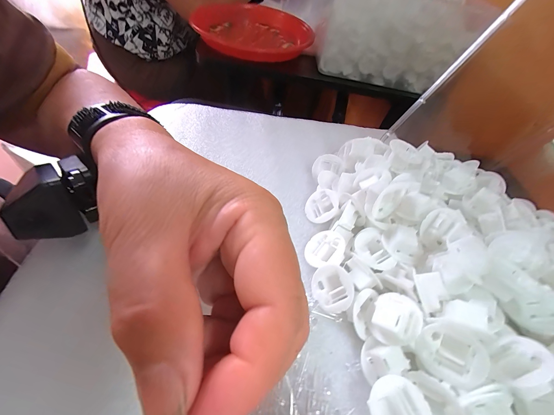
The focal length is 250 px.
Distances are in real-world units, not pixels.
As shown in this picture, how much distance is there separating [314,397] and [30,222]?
0.18 metres

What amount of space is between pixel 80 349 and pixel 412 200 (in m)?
0.25

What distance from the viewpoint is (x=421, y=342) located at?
15.0cm

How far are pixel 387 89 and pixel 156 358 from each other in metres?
0.55

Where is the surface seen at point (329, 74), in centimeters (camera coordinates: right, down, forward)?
(9.8, -25.2, 47.3)

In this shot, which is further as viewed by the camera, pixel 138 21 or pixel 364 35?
pixel 138 21

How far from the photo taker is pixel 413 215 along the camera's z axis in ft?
0.65

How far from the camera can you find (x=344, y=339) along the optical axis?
0.563ft

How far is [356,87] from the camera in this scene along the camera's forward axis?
1.572 feet

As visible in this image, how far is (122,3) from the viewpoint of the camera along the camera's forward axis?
1.975 feet

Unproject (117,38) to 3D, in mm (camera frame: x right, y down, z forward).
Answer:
(-414, -438, 648)

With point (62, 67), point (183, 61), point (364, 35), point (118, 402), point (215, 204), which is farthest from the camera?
point (183, 61)

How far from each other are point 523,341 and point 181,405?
0.19 m

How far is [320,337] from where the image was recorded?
0.563 ft

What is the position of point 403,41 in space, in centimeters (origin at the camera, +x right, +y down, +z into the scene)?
(21.1, -27.7, 41.7)

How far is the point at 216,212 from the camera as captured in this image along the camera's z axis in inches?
3.60

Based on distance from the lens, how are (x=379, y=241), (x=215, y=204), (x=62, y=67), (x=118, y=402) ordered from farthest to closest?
(x=62, y=67) > (x=379, y=241) > (x=118, y=402) > (x=215, y=204)

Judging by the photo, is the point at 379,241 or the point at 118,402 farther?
the point at 379,241

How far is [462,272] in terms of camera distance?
6.39 inches

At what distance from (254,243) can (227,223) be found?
0.01m

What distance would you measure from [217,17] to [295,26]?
167mm

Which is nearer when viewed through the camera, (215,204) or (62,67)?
(215,204)

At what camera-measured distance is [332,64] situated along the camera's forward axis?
18.00 inches
